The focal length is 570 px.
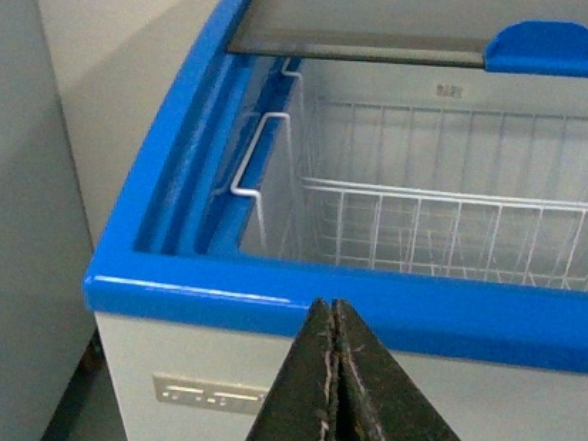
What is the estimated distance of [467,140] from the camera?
791 millimetres

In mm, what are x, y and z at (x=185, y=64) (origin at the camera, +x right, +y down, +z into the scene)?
(-82, -118, 423)

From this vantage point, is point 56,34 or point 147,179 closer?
point 147,179

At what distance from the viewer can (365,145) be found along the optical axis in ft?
2.66

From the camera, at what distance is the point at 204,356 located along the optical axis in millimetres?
304

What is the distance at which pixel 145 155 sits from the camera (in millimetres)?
349

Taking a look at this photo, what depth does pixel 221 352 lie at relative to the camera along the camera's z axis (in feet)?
0.98

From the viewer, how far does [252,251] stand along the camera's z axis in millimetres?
386

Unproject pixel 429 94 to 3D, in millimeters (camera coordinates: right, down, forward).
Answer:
(180, -169, 759)

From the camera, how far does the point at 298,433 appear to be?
69 mm

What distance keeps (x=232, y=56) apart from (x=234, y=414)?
27.4cm

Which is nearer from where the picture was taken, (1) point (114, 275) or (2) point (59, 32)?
(1) point (114, 275)

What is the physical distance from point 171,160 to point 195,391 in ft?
0.46

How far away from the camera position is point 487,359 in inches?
10.57

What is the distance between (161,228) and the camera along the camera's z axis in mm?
319

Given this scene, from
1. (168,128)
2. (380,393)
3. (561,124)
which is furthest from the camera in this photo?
(561,124)

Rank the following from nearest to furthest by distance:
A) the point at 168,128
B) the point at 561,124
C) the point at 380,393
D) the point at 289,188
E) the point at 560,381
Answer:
the point at 380,393, the point at 560,381, the point at 168,128, the point at 289,188, the point at 561,124

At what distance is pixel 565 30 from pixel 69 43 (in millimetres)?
682

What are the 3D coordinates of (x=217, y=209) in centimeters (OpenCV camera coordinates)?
(-5.1, -0.7, 37.4)

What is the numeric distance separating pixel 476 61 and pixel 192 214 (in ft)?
0.80

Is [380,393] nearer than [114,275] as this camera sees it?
Yes

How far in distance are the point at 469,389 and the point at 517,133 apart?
0.57 meters

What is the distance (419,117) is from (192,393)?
563 mm
